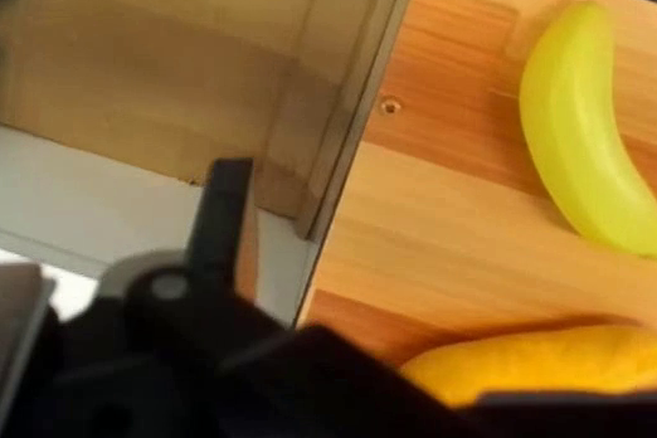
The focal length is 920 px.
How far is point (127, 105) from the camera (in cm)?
46.8
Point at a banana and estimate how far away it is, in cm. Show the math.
Location: (598, 189)
Endpoints: (547, 29), (637, 253)
Span in pixels = sqrt((637 - 547)^2 + (253 - 29)^2) = 241 px
Actual span ≈ 9.1 cm
Distance = focal length * actual span / span in pixels = 920 * 9.1 / 241 = 34.7 cm
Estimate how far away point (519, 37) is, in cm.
33.1
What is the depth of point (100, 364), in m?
0.110
